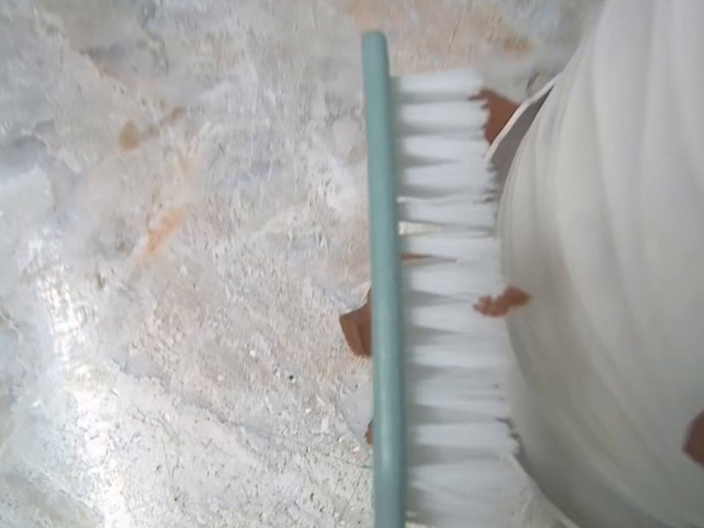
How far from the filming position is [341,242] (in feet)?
0.738

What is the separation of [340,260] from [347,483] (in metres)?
0.086

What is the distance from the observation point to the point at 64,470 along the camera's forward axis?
0.205m

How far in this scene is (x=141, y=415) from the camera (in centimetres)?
20.6

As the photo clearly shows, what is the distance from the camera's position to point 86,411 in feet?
0.680

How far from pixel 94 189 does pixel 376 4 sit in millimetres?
145

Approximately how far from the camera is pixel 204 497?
7.95 inches

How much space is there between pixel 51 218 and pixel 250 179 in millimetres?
79

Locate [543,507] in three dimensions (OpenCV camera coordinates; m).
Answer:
(0.080, 0.095, 0.208)

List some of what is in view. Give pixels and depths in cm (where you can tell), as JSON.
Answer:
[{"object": "brush", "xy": [385, 344], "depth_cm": 8.3}, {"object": "small flake", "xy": [501, 301]}]

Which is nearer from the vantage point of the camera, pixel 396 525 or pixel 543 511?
pixel 396 525

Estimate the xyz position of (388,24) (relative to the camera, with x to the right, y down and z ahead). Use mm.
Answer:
(17, -100, 253)

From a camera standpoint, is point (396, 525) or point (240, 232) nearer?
point (396, 525)

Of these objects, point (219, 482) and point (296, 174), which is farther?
point (296, 174)

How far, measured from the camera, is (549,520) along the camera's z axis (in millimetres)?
208

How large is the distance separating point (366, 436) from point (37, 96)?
18.8 cm

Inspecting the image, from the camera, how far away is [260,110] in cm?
23.7

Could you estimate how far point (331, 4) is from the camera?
253mm
